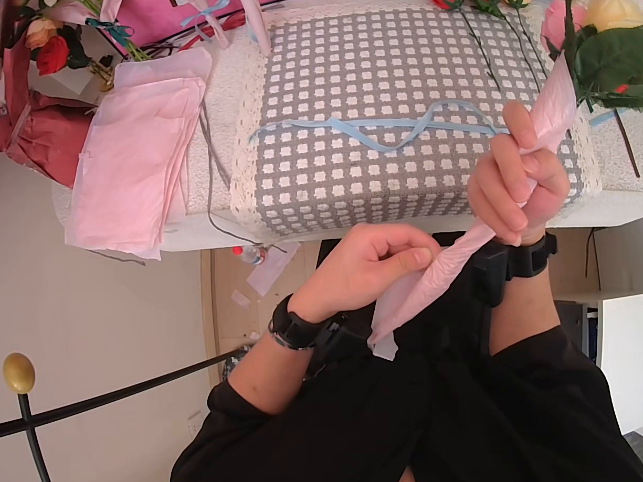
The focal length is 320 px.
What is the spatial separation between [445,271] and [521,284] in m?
0.093

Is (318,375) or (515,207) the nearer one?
(515,207)

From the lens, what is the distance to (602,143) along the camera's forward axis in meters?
0.303

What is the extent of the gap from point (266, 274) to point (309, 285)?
104.2 cm

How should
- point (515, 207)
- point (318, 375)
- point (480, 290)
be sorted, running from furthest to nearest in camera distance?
1. point (318, 375)
2. point (480, 290)
3. point (515, 207)

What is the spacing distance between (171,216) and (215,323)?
1031mm

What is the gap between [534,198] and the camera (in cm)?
21.2

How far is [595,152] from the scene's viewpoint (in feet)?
0.993

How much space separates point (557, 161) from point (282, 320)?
0.910 feet

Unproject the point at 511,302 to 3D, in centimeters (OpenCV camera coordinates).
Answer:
(19.3, 6.2, 28.4)

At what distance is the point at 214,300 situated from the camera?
1343mm

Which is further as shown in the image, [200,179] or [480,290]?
[200,179]

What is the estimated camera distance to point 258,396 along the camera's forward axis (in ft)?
1.072

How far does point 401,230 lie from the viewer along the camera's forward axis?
274 millimetres

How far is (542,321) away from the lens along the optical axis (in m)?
0.275

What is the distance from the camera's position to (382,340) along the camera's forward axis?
1.066ft

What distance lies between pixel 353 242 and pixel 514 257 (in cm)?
15.2

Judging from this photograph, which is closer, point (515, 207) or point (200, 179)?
point (515, 207)

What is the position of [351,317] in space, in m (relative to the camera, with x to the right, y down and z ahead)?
(0.029, 0.077, 0.315)

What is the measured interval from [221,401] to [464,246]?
12.94 inches

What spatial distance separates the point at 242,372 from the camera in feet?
1.114

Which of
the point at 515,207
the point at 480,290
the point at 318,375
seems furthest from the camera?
the point at 318,375

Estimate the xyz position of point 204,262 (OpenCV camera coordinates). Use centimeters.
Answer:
(-50.4, 8.5, 132.5)
